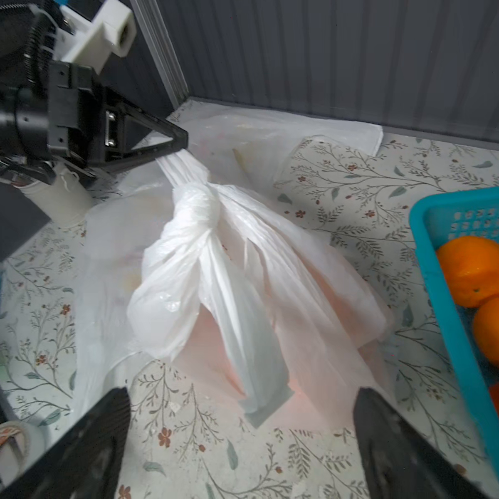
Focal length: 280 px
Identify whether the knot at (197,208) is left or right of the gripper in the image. left
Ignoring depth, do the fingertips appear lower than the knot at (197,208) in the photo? yes
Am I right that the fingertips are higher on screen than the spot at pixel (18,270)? no
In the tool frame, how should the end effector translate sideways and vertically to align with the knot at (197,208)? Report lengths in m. left: 0.035 m, up: 0.022 m
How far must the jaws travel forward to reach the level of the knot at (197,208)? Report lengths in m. ~0.124 m
